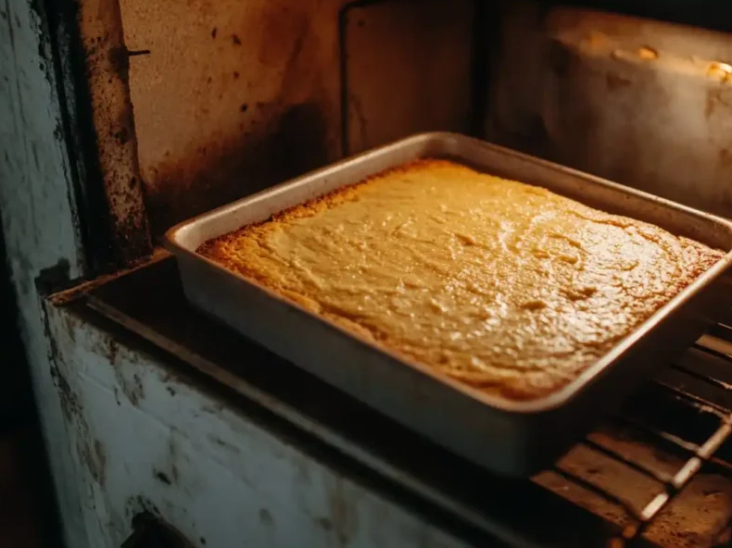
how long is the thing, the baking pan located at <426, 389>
30 centimeters.
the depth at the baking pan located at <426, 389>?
72 centimeters.
